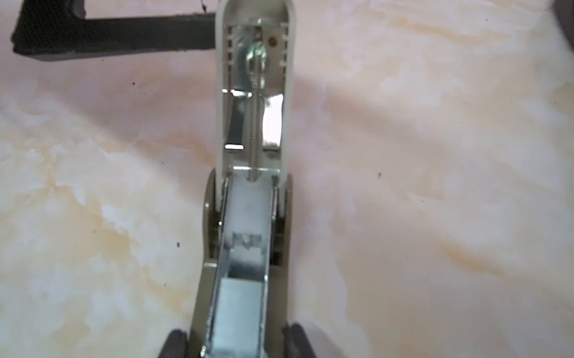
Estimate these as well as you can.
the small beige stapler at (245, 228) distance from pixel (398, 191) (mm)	66
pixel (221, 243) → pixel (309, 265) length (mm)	34
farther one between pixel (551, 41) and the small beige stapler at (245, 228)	pixel (551, 41)
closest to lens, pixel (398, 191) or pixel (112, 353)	pixel (112, 353)
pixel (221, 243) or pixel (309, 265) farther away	pixel (309, 265)
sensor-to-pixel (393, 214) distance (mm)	133
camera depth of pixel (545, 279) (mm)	122
